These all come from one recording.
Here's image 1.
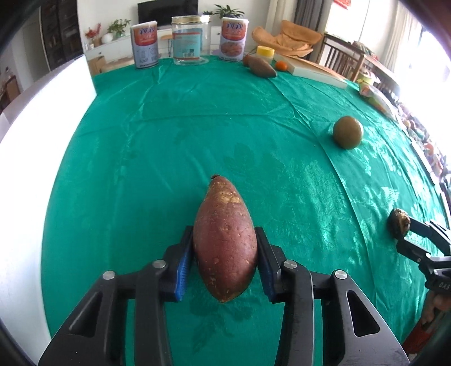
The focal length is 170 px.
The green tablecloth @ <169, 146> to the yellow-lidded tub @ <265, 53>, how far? Roughly 0.375 meters in a straight line.
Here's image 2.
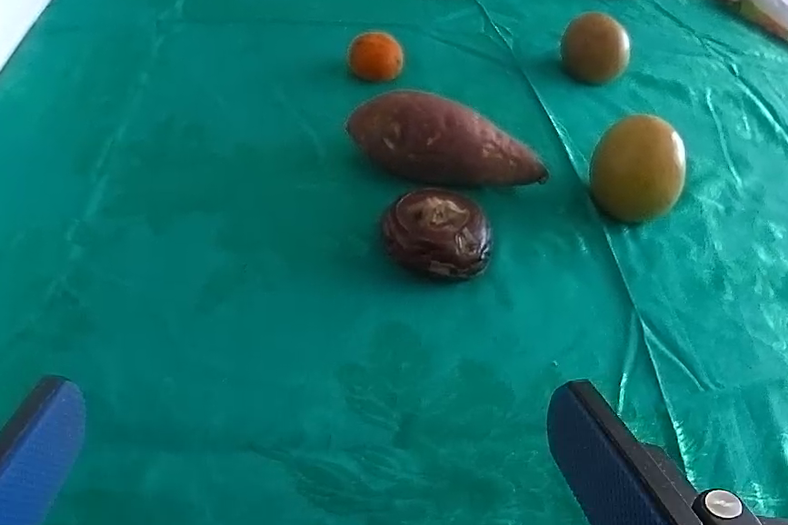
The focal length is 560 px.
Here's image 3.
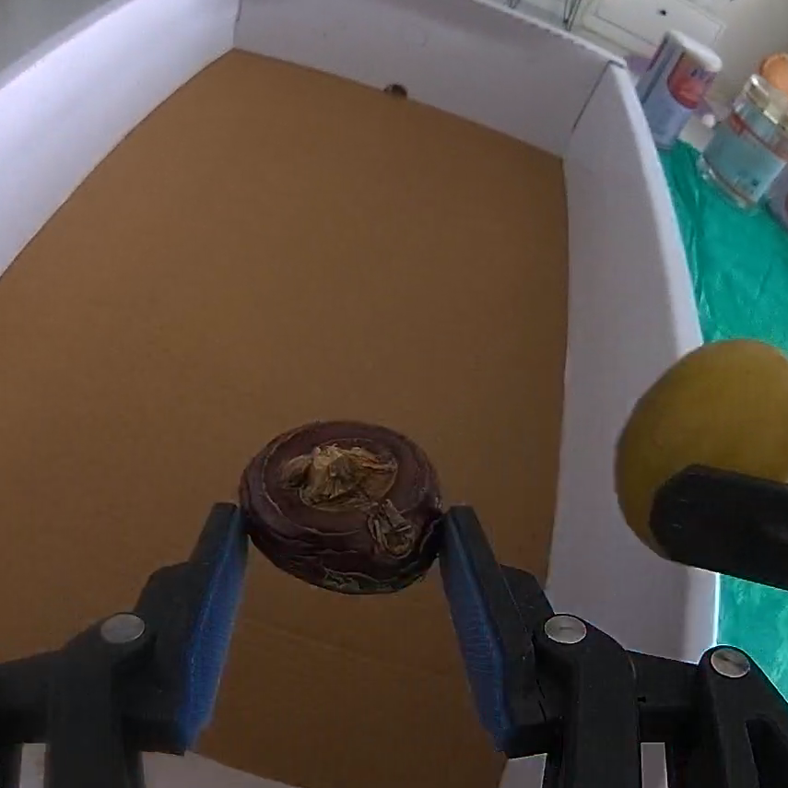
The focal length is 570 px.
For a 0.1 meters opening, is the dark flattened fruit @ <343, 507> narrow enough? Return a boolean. True
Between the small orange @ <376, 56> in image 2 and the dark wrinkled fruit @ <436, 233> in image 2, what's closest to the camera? The dark wrinkled fruit, it seems.
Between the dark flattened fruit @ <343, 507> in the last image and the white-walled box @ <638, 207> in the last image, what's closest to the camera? the dark flattened fruit
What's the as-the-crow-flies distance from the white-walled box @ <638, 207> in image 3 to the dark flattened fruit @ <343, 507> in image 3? Around 0.227 meters.
